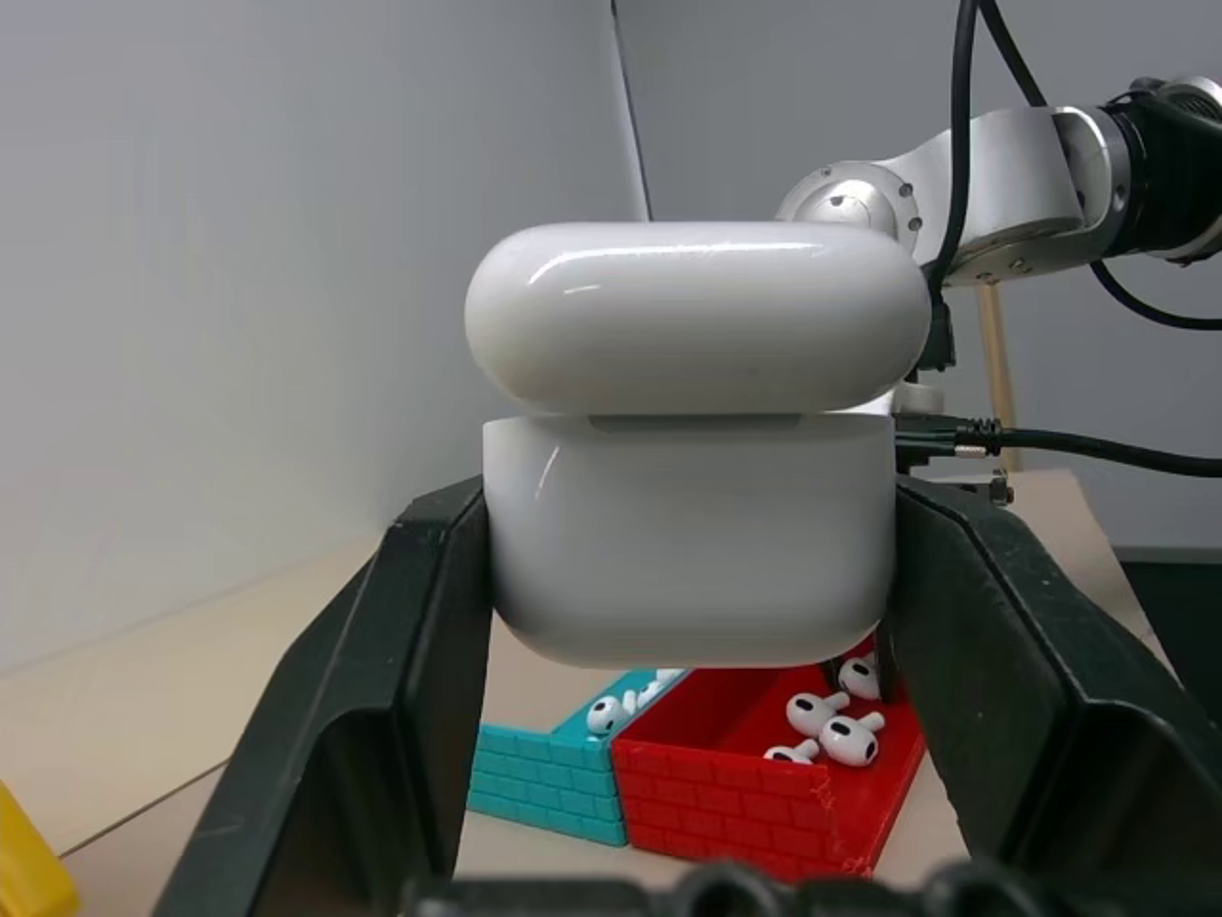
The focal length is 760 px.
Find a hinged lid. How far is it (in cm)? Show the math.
Location: (699, 316)
Edge pixels: (464, 322), (928, 315)
Apparent span = sqrt((928 - 464)^2 + (322 - 315)^2) = 464 px
Physical span ≈ 4.8 cm
Distance = focal length * physical span / apparent span = 760 * 4.8 / 464 = 7.9 cm
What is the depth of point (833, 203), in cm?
29.2
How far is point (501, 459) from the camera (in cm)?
8.8
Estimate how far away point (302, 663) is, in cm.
6.3
